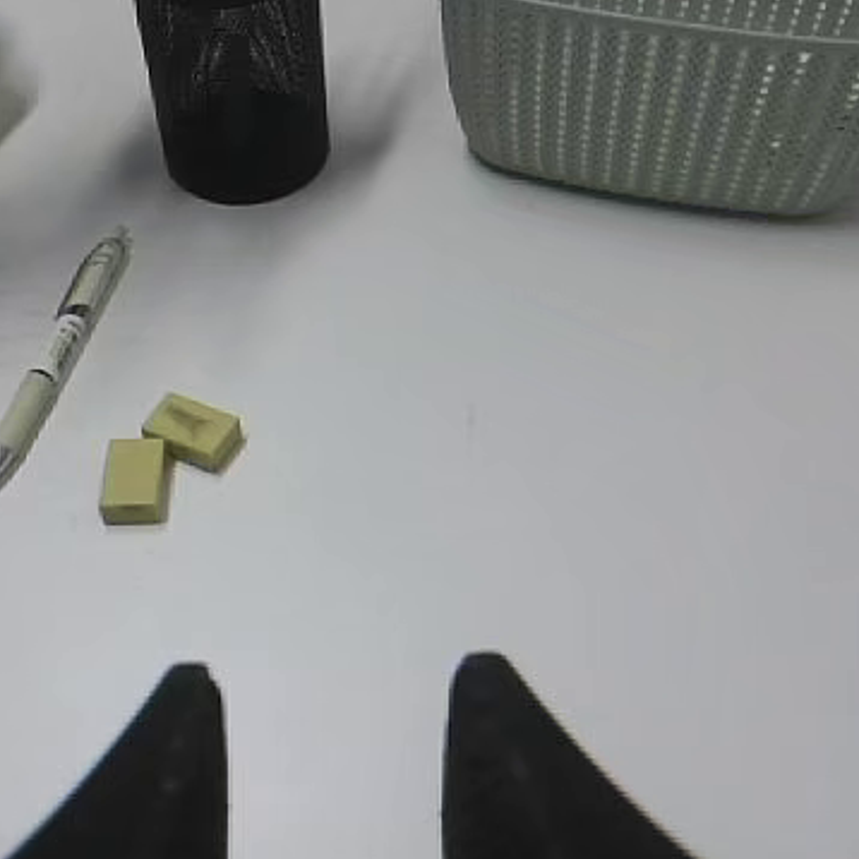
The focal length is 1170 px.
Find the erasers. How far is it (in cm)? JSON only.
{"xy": [135, 481], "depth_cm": 39.8}
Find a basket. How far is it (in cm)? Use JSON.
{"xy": [682, 87], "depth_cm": 43.6}
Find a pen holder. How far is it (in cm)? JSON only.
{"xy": [231, 87], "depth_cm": 46.8}
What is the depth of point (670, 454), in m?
0.407
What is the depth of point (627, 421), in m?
0.417
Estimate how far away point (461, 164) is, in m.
0.513
